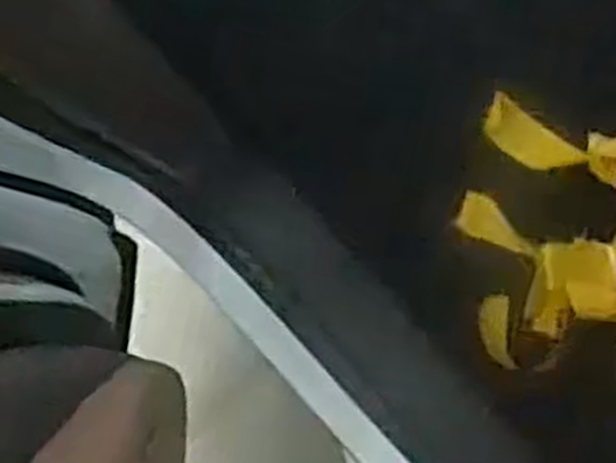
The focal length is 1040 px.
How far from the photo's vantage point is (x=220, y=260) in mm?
944

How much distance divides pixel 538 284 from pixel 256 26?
0.354 meters

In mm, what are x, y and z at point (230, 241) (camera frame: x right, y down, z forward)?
(-70, 9, 948)

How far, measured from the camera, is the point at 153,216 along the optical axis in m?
0.921

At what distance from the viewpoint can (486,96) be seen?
0.940 m

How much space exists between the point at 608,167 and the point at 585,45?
117 millimetres

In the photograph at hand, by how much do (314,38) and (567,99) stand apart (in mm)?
235

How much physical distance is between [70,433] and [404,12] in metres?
0.481

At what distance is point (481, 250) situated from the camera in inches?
35.89

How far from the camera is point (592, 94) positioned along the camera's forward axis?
3.023 ft

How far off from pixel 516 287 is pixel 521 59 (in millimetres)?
210

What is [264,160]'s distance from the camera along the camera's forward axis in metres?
0.930

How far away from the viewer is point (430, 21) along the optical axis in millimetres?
946

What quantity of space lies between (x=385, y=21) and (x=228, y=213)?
225mm

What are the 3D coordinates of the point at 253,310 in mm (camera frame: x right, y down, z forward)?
(-49, 73, 956)

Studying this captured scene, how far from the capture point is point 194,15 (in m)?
0.995

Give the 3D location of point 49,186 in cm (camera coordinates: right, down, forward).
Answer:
(-21.4, -3.7, 88.7)

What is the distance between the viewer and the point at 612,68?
3.023 ft
